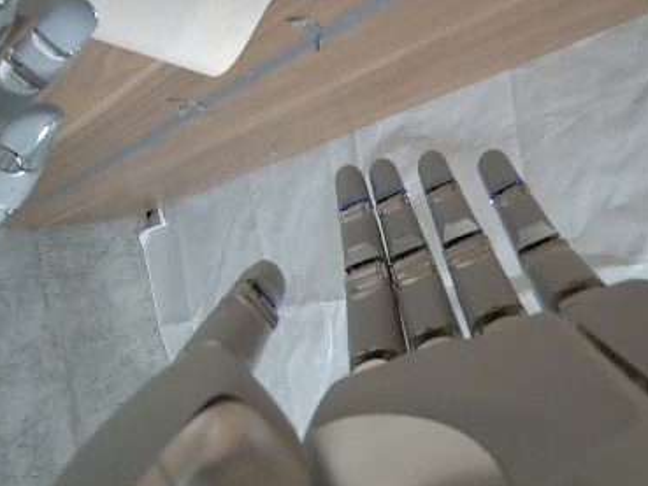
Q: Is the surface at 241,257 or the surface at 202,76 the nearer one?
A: surface at 202,76
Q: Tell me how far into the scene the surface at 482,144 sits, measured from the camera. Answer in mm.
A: 478
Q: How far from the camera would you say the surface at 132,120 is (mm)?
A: 425
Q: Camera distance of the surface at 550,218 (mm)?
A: 418
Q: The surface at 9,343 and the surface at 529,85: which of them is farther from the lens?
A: surface at 9,343
